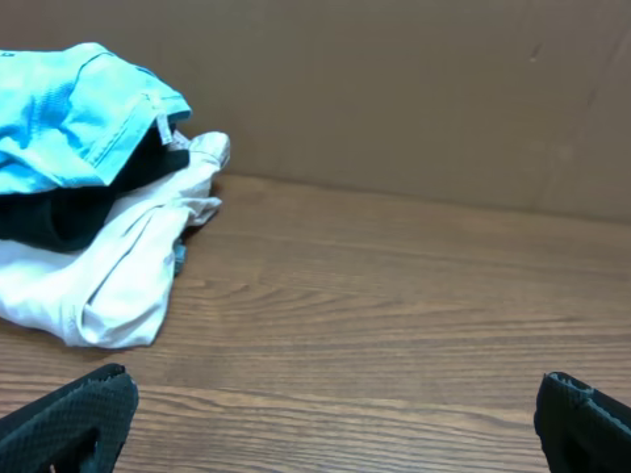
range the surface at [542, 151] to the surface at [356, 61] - 29.2 cm
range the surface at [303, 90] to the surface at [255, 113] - 7.0 cm
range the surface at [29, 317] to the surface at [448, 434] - 29.9 cm
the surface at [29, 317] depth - 30.2 cm
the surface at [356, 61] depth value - 52.0 cm
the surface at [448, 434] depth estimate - 28.5 cm
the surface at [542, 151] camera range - 58.4 cm
